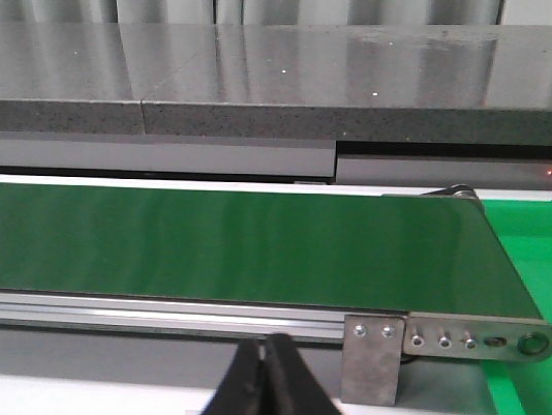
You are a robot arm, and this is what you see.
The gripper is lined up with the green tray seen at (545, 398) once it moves 172 mm right and 132 mm down.
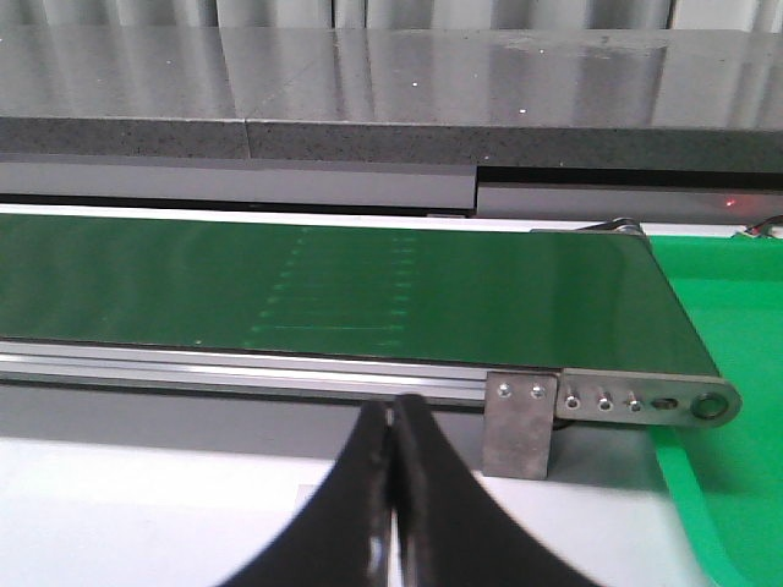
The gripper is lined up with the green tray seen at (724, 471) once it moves 173 mm right and 132 mm down.
